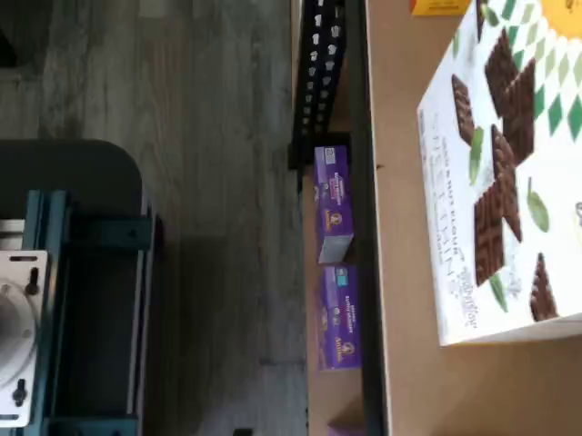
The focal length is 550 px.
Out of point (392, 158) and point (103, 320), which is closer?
point (392, 158)

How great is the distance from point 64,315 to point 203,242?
42.8 centimetres

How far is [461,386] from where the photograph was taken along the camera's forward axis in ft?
0.96

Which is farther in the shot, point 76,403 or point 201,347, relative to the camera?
point 201,347

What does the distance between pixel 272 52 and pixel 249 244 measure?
0.43 metres

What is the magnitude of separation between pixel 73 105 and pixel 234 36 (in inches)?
14.46

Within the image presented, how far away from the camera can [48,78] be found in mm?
1144

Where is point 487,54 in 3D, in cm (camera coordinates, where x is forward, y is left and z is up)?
(22.4, -7.7, 7.0)

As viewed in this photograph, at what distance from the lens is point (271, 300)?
3.389ft

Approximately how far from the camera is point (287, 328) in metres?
1.02

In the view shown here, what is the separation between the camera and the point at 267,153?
1.12 m

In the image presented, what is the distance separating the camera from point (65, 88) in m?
1.14

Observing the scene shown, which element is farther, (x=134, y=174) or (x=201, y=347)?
(x=201, y=347)

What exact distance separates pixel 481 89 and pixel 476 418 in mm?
169

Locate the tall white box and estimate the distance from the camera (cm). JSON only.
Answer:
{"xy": [505, 173], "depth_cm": 20.7}

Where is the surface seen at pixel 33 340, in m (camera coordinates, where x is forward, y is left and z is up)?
(0.583, 0.281, -0.118)

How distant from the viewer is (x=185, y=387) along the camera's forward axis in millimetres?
979

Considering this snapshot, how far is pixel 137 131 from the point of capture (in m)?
1.12
